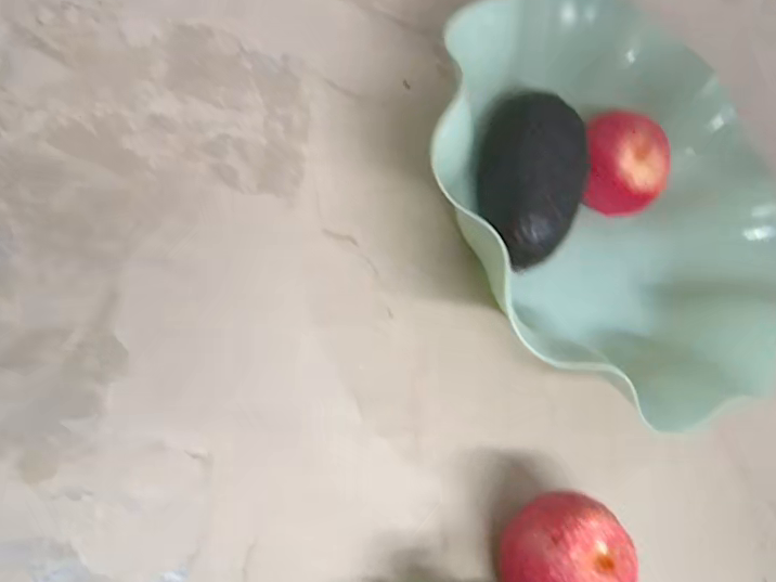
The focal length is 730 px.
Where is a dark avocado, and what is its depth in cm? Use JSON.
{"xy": [532, 146], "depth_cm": 36.5}
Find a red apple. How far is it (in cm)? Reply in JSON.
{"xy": [626, 142], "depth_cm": 39.8}
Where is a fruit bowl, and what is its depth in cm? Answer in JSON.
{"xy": [662, 305], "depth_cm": 41.8}
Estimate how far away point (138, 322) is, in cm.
29.6
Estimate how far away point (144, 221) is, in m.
0.312
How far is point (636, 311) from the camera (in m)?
0.418
